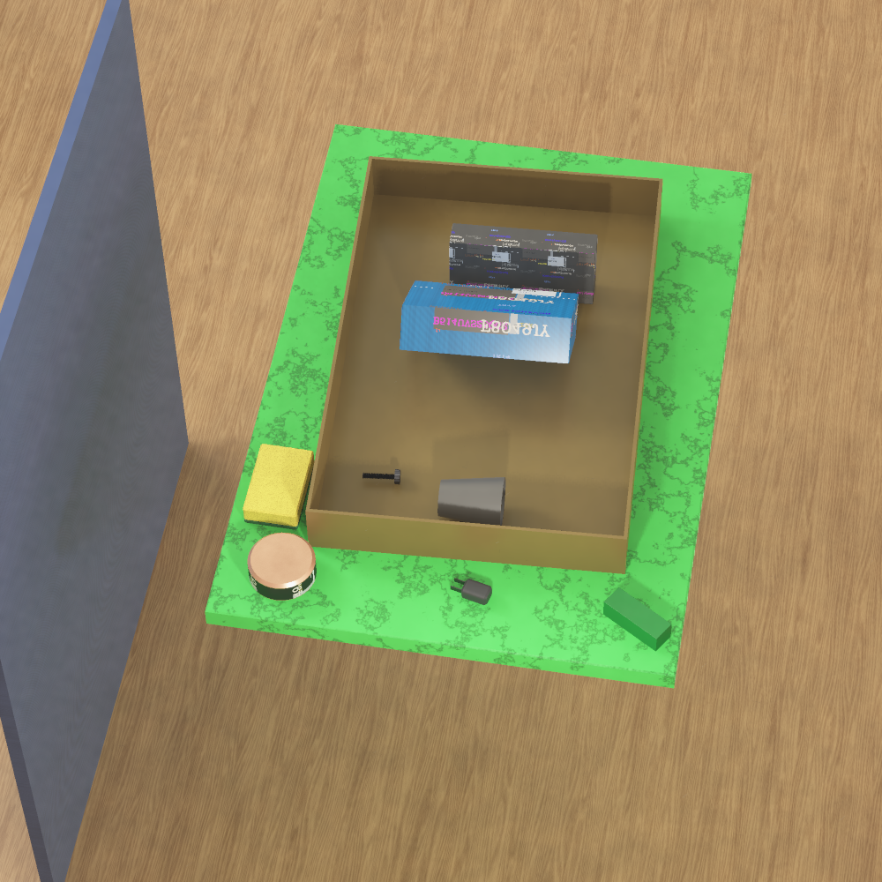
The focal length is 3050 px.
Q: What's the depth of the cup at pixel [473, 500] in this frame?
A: About 3.81 m.
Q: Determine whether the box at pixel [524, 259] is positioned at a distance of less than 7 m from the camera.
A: Yes.
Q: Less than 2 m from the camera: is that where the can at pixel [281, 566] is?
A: No.
